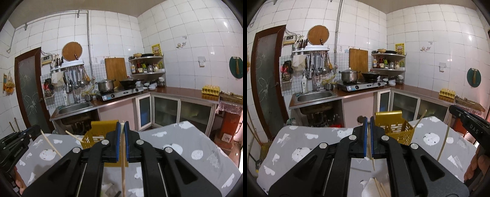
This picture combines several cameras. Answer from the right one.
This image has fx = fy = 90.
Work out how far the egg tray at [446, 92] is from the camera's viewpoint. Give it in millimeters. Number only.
1085

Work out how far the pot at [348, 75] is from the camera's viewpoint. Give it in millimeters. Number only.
1253

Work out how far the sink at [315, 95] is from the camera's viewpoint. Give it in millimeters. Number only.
1067

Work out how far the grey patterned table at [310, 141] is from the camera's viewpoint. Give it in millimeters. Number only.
344

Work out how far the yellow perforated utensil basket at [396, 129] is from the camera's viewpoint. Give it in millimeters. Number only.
357

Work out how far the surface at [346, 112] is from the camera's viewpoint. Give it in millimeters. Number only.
1160

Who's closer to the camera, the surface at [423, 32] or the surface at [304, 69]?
surface at [304, 69]

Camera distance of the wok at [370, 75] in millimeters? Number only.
1474

